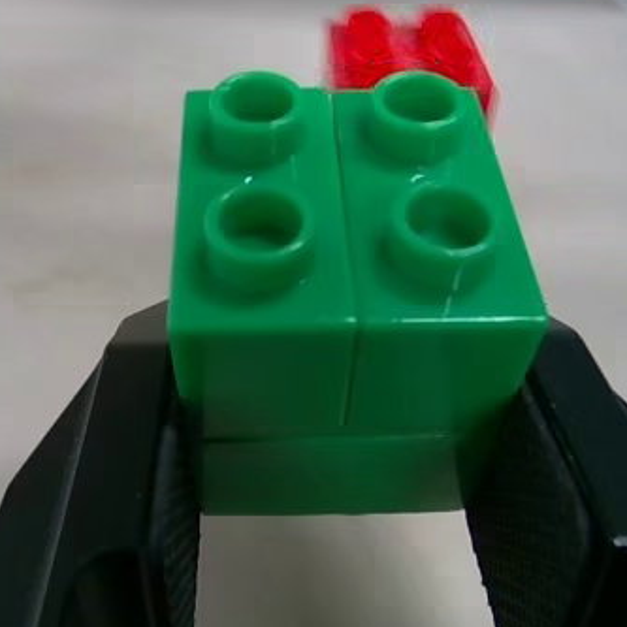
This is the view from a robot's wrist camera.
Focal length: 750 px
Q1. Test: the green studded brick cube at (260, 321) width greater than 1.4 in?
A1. nope

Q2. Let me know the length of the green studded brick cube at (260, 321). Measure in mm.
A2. 39

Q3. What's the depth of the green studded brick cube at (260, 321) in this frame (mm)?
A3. 65

